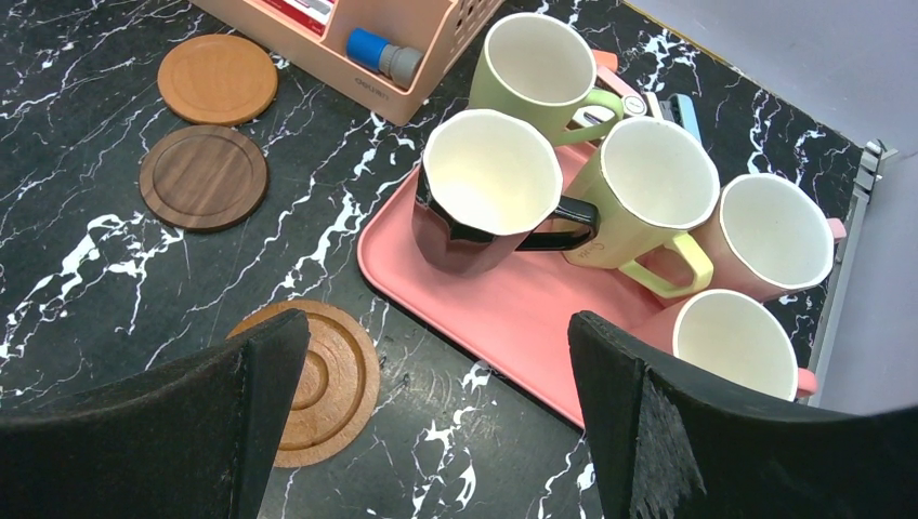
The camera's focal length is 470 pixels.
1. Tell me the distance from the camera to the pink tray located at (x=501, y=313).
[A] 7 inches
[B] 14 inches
[B] 14 inches
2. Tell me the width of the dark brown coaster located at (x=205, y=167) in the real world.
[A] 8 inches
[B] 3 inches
[B] 3 inches
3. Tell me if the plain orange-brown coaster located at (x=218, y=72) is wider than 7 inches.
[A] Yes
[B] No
[B] No
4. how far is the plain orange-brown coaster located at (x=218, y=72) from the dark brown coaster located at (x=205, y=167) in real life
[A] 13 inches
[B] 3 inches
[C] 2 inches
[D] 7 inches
[B] 3 inches
